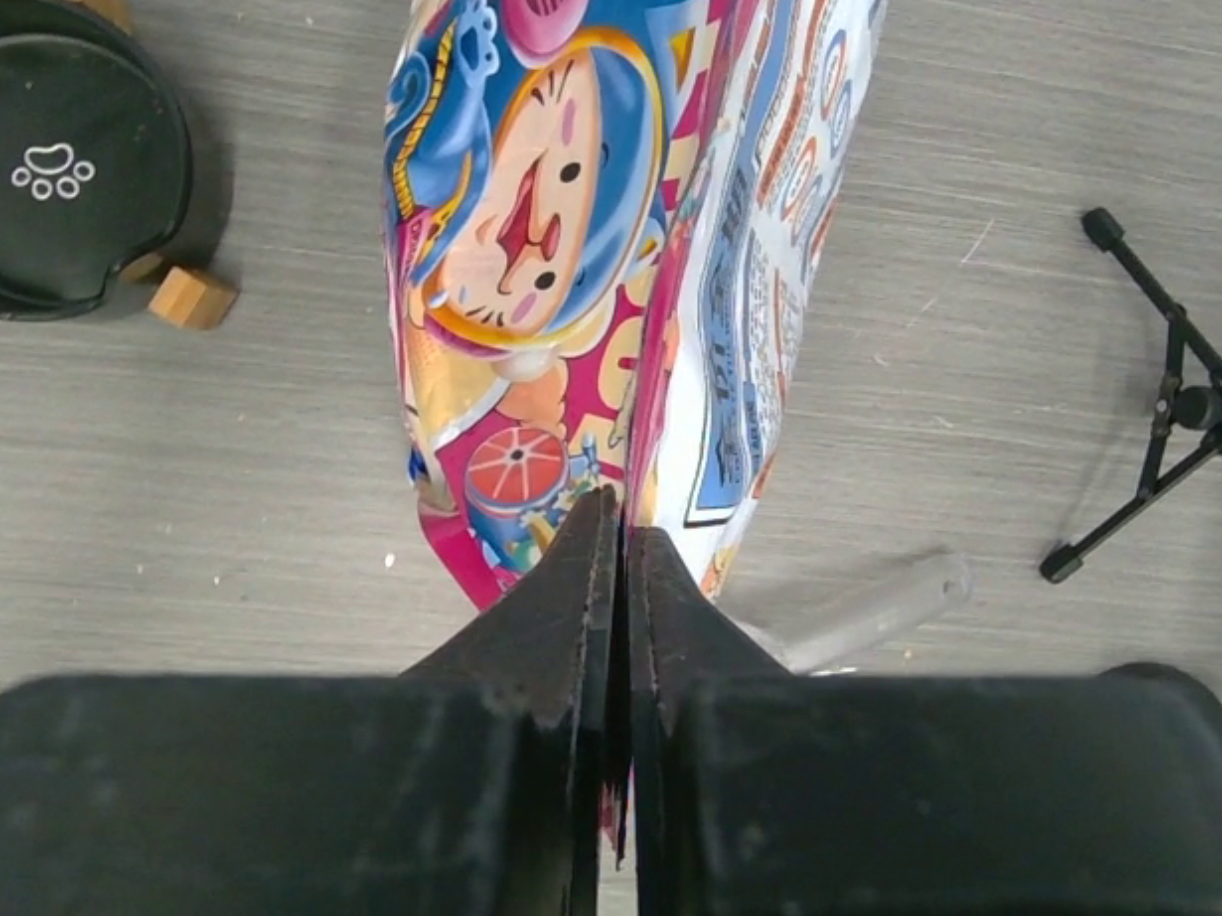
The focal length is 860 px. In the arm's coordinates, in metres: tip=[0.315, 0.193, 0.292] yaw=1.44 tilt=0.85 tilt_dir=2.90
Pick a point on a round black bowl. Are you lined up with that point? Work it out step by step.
Round black bowl: at (20, 159)
Spot straight below the gripper: (567, 454)
Gap right in the image: about -0.232 m
Gap up in the image: about 0.127 m
Image right, in the arm's axes = (cos(yaw), sin(yaw)) = (cos(1.44), sin(1.44)) = (0.130, 0.991)
Image up, in the arm's axes = (-sin(yaw), cos(yaw)) = (-0.991, 0.130)
Move = gap right * image right + gap up * image up = -0.232 * (0.130, 0.991) + 0.127 * (-0.991, 0.130) = (-0.156, -0.213) m
Goal = tip + move = (0.315, 0.193) + (-0.156, -0.213) = (0.159, -0.020) m
Distance to move = sqrt((-0.156)^2 + (-0.213)^2) = 0.264 m
Lined up (within 0.02 m)? 0.264 >= 0.02, so no
